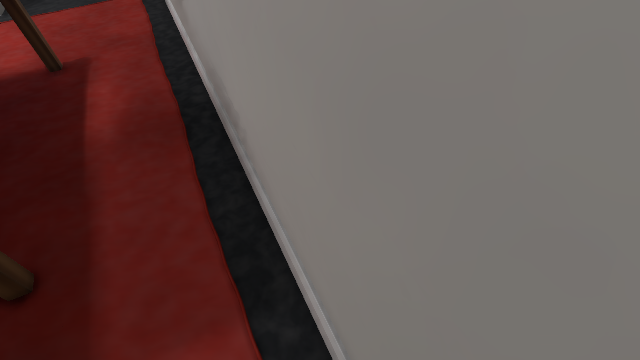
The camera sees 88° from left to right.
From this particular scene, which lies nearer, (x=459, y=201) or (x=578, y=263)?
(x=578, y=263)

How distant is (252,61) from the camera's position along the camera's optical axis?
349 mm

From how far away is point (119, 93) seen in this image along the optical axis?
47.39 inches

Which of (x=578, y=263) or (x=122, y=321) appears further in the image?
(x=122, y=321)

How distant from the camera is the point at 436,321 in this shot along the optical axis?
0.167 metres

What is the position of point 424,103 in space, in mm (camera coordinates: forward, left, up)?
(113, -36, 26)

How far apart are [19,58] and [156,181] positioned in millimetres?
1186

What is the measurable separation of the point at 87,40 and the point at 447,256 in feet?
6.344

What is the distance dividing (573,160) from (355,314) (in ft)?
0.982

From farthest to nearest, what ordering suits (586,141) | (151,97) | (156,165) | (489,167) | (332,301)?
(151,97) > (156,165) > (332,301) > (489,167) > (586,141)

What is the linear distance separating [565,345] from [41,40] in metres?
1.731

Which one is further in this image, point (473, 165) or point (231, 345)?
point (231, 345)

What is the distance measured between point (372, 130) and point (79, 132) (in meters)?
1.200

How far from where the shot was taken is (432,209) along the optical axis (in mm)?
133

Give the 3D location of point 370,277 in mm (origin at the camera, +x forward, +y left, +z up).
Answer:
(244, -37, -71)

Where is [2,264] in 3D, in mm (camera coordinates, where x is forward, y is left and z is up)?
(632, 601, -160)

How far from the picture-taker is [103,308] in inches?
25.63

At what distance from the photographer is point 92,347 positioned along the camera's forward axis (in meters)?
0.601

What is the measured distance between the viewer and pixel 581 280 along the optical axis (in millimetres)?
82

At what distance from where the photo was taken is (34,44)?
1.270m

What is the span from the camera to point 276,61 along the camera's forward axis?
0.264 metres

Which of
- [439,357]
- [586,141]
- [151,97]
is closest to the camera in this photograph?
[586,141]

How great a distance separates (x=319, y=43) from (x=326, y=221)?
17.1cm
